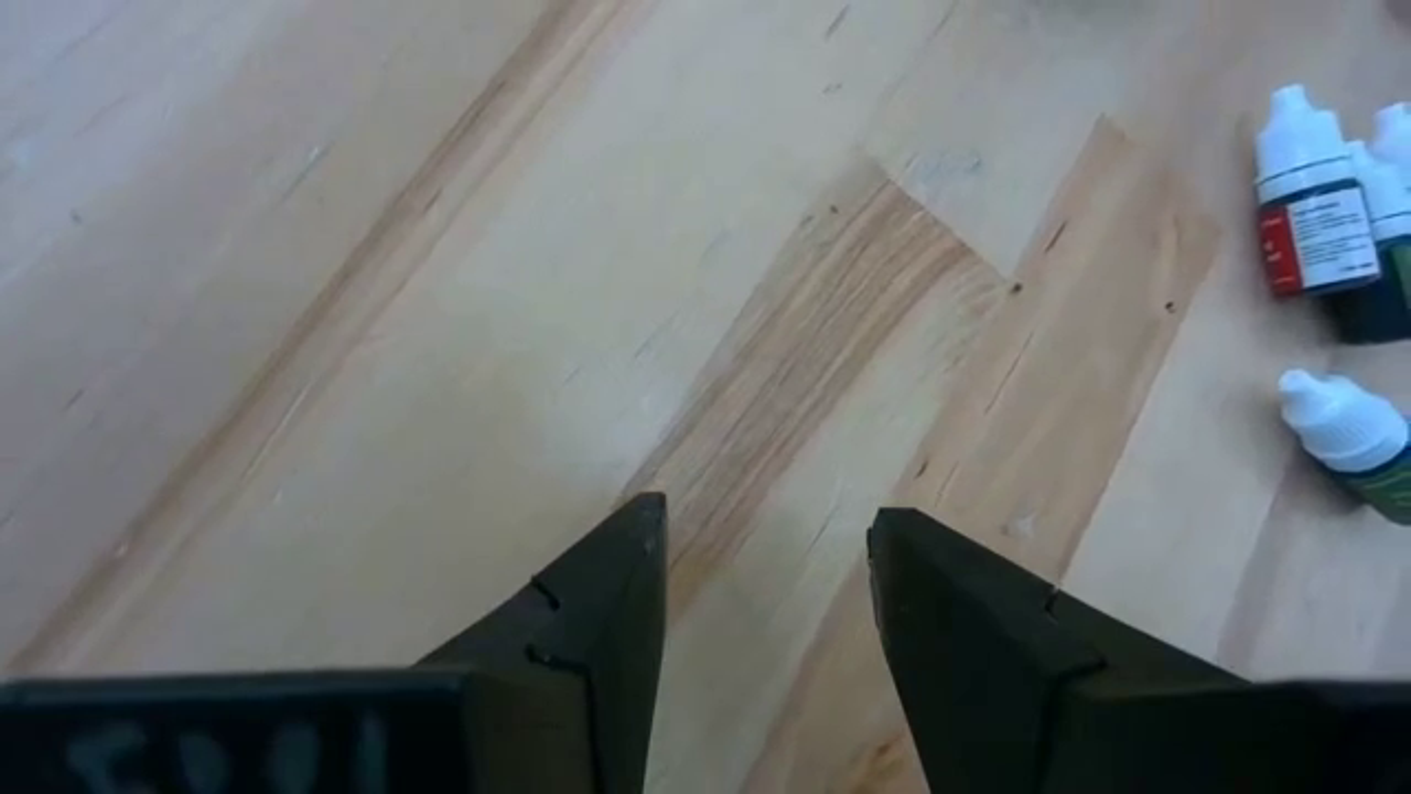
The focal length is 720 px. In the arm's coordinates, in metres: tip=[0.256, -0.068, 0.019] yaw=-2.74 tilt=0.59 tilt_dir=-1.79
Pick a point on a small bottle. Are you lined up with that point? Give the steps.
Small bottle: pixel (1315, 228)
Spot straight below the gripper: (734, 524)
Offset right in the image ≈ 0.131 m
Offset up in the image ≈ 0.062 m
Image right, in the arm's axes = (cos(yaw), sin(yaw)) = (cos(-2.74), sin(-2.74)) = (-0.920, -0.391)
Image up, in the arm's axes = (-sin(yaw), cos(yaw)) = (0.391, -0.920)
Move = offset right × image right + offset up × image up = 0.131 × (-0.920, -0.391) + 0.062 × (0.391, -0.920) = (-0.096, -0.108) m
New position = tip + move = (0.256, -0.068) + (-0.096, -0.108) = (0.160, -0.176) m
Length of the move = √((-0.096)² + (-0.108)²) = 0.144 m
Lined up (within 0.02 m)? 0.144 ≥ 0.02, so no
